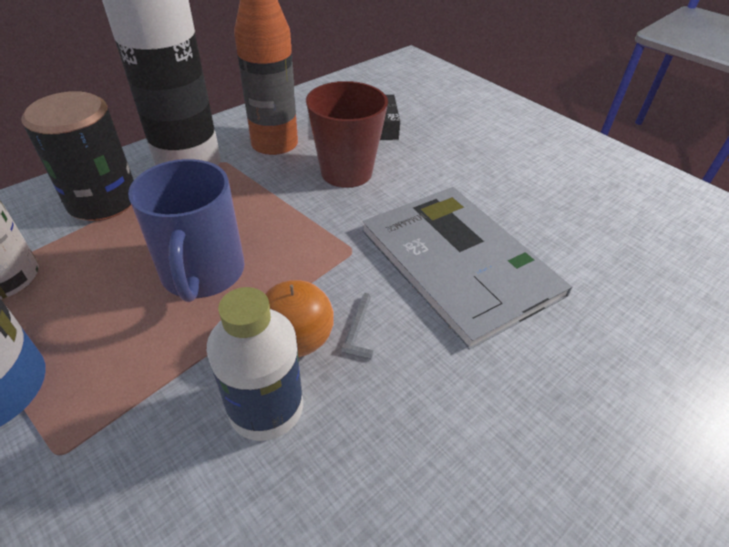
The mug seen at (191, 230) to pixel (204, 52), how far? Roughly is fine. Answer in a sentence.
It's about 2464 millimeters.
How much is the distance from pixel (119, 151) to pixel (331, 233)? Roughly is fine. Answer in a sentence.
My estimate is 228 millimeters.
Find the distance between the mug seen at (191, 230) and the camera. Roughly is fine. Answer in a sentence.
I'd say 410 millimeters.
